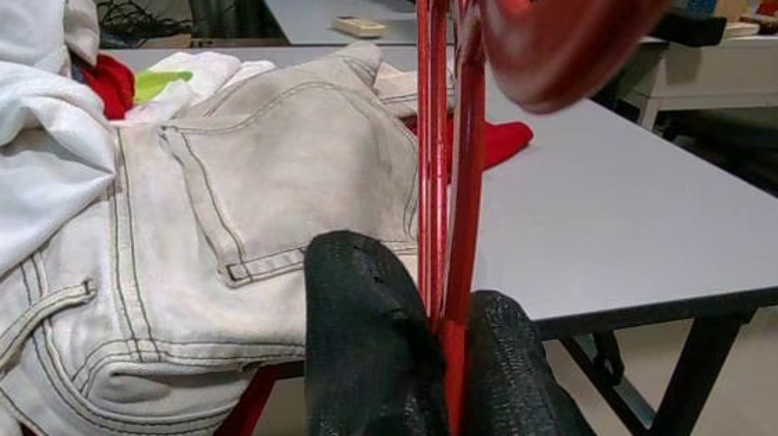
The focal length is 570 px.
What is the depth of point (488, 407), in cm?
6.6
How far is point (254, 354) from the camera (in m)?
0.221
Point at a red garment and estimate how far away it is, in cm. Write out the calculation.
Position in the image: (110, 78)
Edge pixels: (98, 58), (127, 109)
Apparent size = sqrt((127 - 98)^2 + (109 - 58)^2) = 59 px
Physical size ≈ 4.6 cm
Depth = focal length * physical size / apparent size = 570 * 4.6 / 59 = 44.4 cm
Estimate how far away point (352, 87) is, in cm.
38.2
